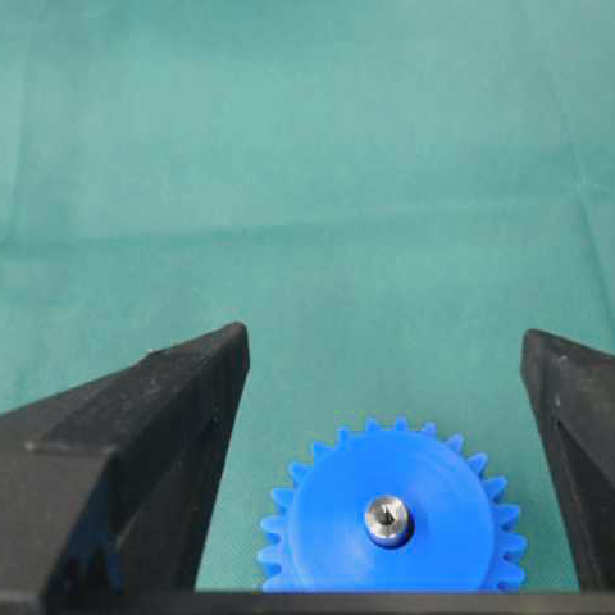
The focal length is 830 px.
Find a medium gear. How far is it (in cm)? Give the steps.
Pixel: (326, 525)
Edges: (278, 505), (515, 505)
Size in pixels = 515 - 278 = 237 px
Physical size ≈ 7.1 cm
Depth = focal length · physical size / size in pixels = 830 · 7.1 / 237 = 24.9 cm
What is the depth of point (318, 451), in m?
0.25
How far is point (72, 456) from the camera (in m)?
0.09
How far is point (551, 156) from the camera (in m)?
0.36
